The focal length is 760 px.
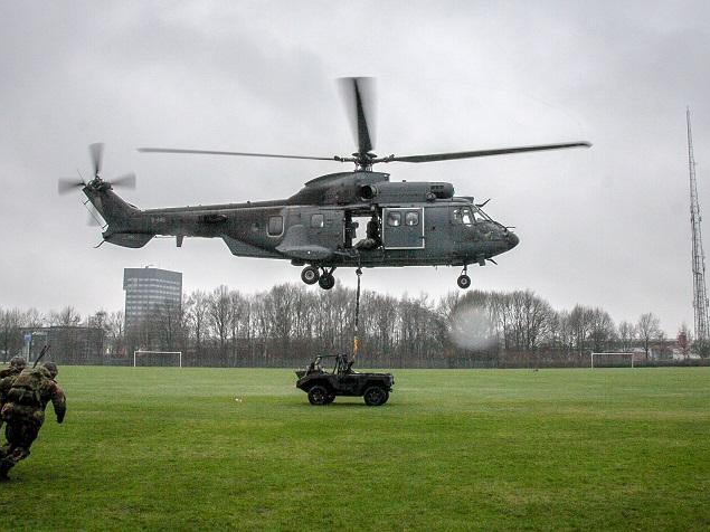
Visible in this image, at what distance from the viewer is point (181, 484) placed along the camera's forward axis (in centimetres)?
1448

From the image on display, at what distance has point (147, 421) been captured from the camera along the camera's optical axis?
23982 millimetres

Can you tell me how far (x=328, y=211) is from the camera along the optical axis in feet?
74.5

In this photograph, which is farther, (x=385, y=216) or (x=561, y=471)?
(x=385, y=216)

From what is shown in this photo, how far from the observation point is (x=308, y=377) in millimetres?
30206

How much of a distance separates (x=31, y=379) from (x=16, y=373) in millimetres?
654

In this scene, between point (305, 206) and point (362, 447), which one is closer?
point (362, 447)

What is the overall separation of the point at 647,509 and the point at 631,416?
1482cm

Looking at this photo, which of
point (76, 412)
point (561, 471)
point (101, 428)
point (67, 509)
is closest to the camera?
point (67, 509)

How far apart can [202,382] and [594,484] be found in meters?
39.1

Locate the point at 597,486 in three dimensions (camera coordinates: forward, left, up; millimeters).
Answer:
(14444, -4641, -4223)

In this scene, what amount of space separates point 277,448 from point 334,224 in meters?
7.13

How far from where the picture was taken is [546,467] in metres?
16.3

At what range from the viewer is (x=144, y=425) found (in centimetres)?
2309

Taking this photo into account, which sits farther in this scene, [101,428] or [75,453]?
[101,428]

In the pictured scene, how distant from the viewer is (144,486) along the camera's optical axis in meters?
14.3

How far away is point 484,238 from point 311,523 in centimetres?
1325

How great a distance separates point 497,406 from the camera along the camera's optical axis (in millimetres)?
30685

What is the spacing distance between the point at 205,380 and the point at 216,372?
76.7ft

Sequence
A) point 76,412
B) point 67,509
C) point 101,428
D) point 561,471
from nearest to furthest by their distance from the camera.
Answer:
point 67,509 < point 561,471 < point 101,428 < point 76,412

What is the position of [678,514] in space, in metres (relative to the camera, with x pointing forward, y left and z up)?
(12.45, -5.33, -4.11)

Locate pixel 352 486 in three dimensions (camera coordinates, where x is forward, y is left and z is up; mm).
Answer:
(14314, 42, -4172)

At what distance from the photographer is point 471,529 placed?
453 inches
